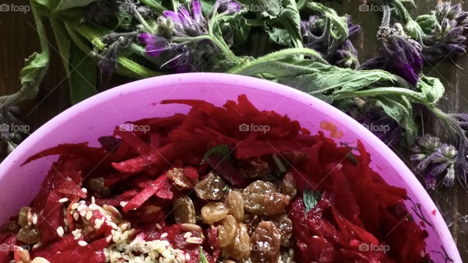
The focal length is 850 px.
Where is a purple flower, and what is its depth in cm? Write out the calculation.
Pixel: (187, 35)
Endpoints: (151, 57), (239, 2)
Span in the image = √((239 − 151)² + (57 − 2)²) = 104 px
True span ≈ 4.0 cm
Distance from the camera = focal length × true span ÷ span in the image = 850 × 4.0 ÷ 104 = 32.7 cm
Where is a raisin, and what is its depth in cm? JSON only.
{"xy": [266, 245], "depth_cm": 31.8}
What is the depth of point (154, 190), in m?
0.321
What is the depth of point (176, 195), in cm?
32.5
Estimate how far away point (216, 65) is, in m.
0.335
